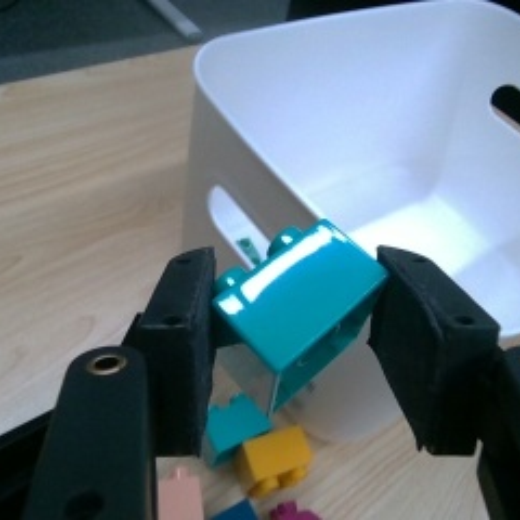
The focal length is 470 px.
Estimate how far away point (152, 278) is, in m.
0.309
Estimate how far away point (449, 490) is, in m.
0.265
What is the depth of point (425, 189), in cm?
40.7
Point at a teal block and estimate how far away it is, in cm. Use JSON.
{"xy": [291, 306], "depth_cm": 8.9}
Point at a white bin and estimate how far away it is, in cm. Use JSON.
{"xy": [352, 133], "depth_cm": 35.4}
